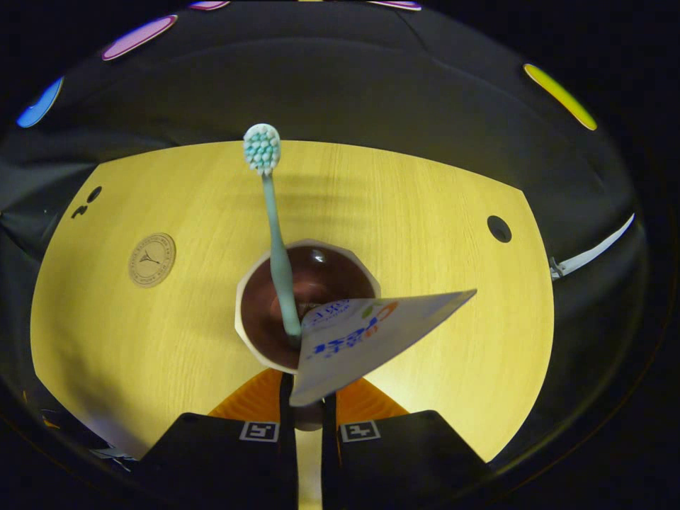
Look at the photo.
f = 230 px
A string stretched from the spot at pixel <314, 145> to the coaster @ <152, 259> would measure 0.340 meters.
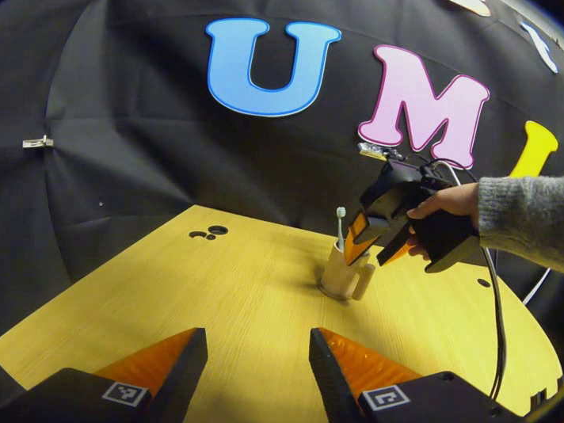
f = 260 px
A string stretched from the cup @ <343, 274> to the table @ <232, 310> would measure 0.214 meters.
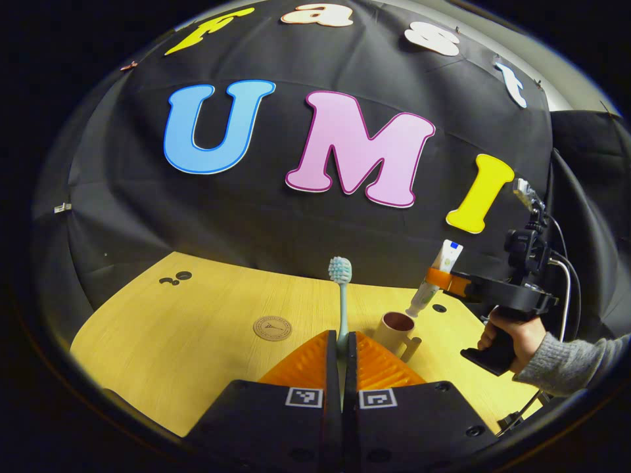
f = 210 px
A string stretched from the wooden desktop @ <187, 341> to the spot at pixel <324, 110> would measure 0.680 meters.
